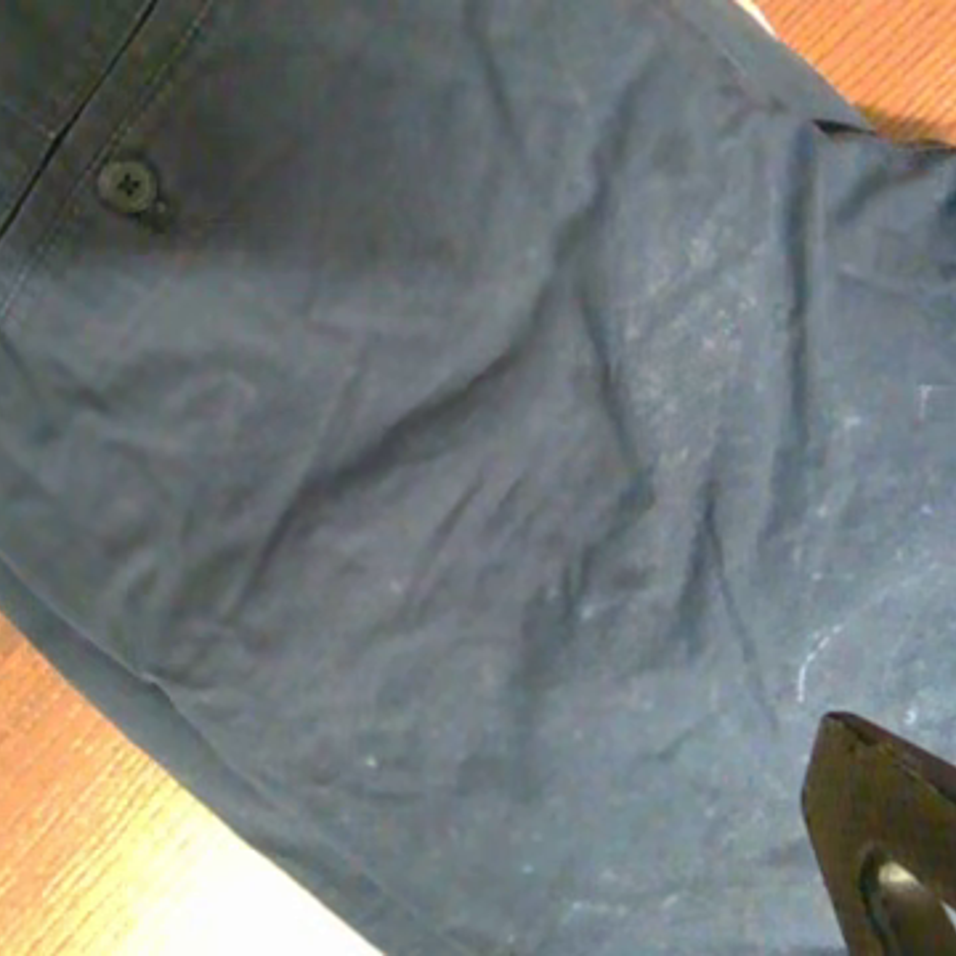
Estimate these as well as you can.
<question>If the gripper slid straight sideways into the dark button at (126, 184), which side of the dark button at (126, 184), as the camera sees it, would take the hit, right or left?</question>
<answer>right</answer>
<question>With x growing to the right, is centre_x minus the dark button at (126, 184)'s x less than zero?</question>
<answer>no</answer>
